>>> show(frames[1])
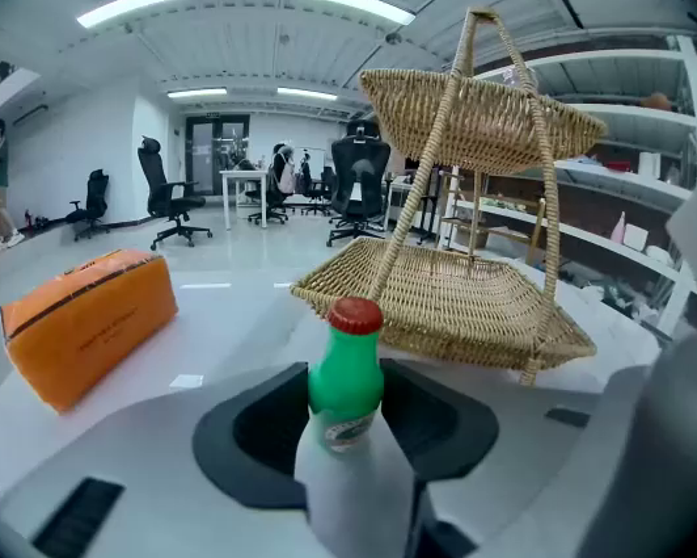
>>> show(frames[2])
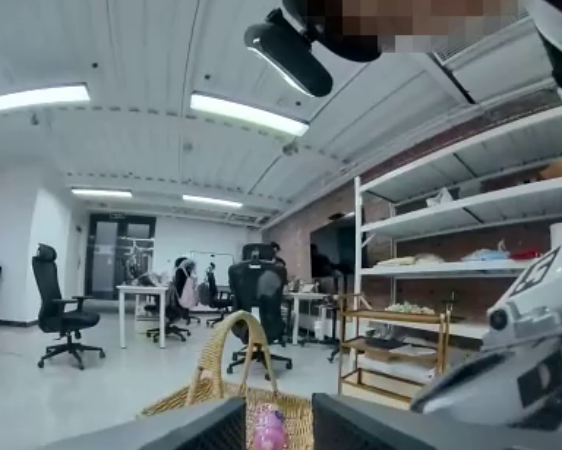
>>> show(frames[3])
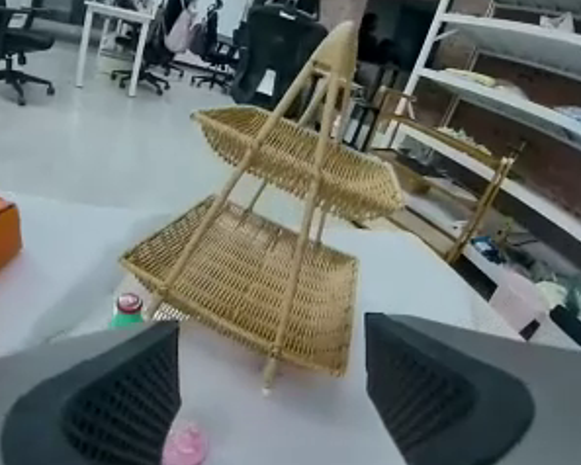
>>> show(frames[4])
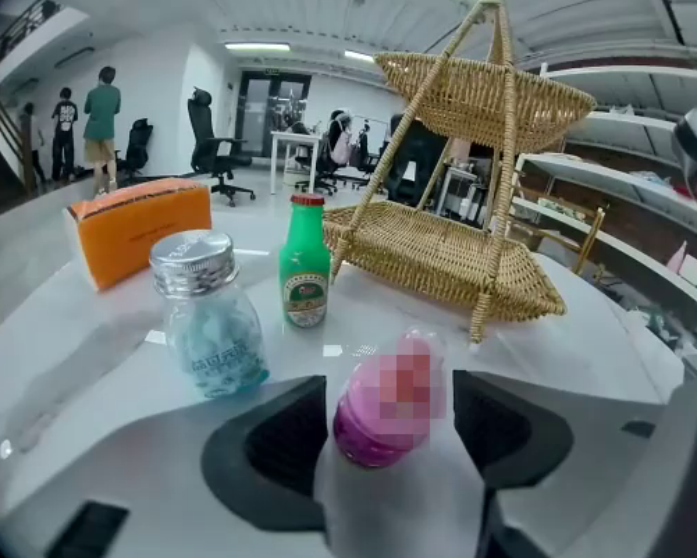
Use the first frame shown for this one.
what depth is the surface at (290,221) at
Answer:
Its depth is about 10.1 feet.
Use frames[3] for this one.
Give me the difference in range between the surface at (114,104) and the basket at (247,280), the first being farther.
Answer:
5.3 feet, approximately.
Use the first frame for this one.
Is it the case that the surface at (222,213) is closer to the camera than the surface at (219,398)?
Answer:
No.
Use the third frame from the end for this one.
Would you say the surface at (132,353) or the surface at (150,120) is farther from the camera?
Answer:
The surface at (150,120) is more distant.
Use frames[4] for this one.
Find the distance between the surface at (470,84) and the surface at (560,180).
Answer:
Around 8.1 feet, point to point.
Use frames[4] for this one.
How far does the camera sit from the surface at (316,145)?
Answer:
Looks like 7.4 feet.
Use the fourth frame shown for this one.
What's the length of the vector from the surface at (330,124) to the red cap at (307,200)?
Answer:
About 10.0 feet apart.
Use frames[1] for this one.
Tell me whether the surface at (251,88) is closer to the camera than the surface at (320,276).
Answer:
No.
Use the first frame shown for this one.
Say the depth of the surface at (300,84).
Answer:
Depth: 9.4 feet.
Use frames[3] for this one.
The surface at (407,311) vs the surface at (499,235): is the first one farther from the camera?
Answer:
No.
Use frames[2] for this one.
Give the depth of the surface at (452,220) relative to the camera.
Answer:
It's about 5.2 feet away.
